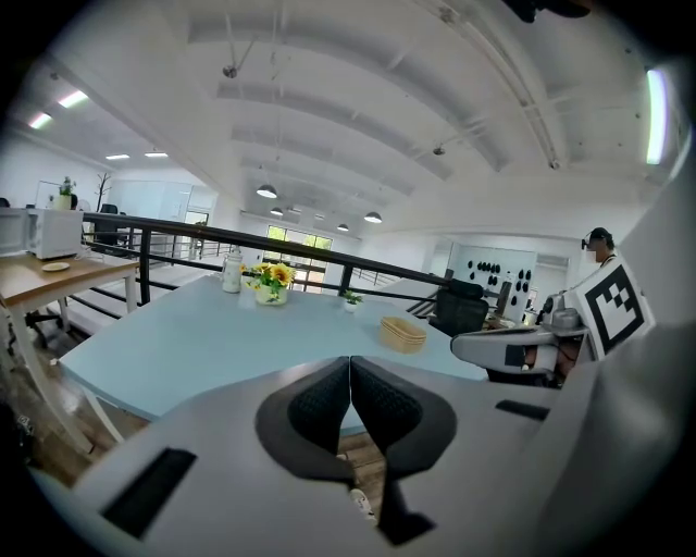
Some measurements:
[request] Find the distance between pixel (325, 145) and pixel (413, 175). In metres, please. Return JSON.
[reply] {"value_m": 2.37}
[request] Find the distance between pixel (234, 153) and pixel (351, 215). In metres, please. Return JSON.
[reply] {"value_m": 4.72}
[request] Find the distance between pixel (258, 209) and pixel (290, 321). In metres, please. Return JSON.
[reply] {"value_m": 7.05}
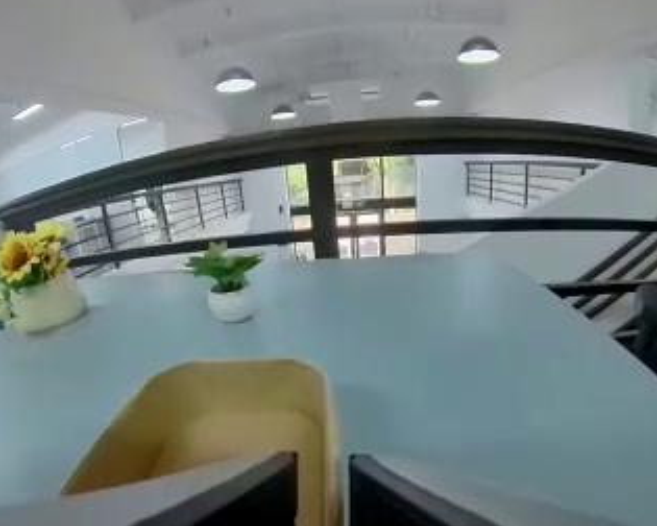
[request] Find the distance between pixel (69, 205) and pixel (382, 11). In metres, please. Return JSON.
[reply] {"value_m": 4.95}
[request] Find the distance between pixel (520, 103) and pixel (272, 366). In metres, please. Return JSON.
[reply] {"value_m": 5.85}
[request] Find the distance between pixel (332, 15) and pixel (605, 270). In metres, please. Return JSON.
[reply] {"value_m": 4.58}
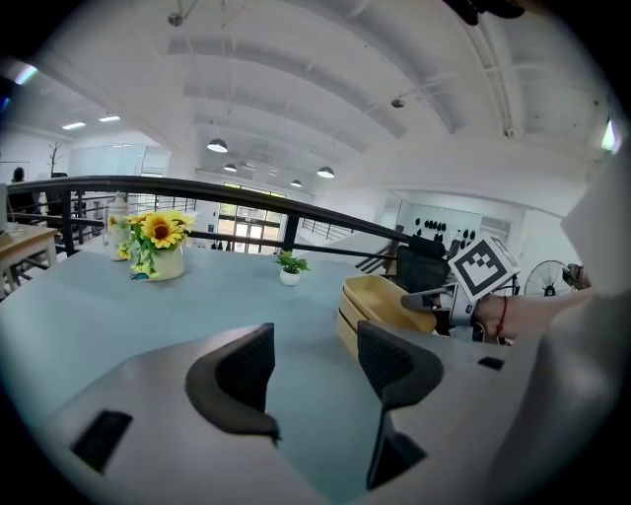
[request] Find the distance between pixel (413, 135) and pixel (237, 209). In metres, please. Return JSON.
[reply] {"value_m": 6.28}
[request] Find the distance between pixel (319, 217) and pixel (362, 181). In metres, please. Return JSON.
[reply] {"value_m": 4.33}
[request] Find the distance between pixel (407, 161) and pixel (314, 324). In metres, please. Return JSON.
[reply] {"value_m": 4.25}
